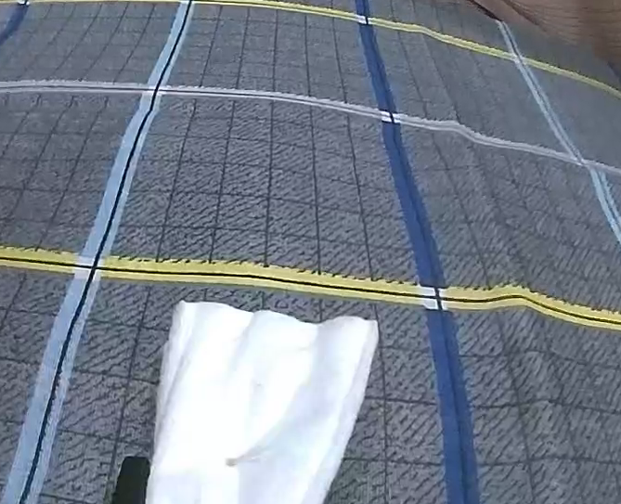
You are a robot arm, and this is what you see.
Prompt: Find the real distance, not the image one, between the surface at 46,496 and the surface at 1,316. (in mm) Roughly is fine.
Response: 58 mm

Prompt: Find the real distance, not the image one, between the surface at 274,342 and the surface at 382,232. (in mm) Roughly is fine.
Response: 88 mm

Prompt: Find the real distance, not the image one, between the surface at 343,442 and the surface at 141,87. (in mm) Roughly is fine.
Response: 196 mm

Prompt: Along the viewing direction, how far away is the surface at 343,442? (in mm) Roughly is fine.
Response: 97 mm

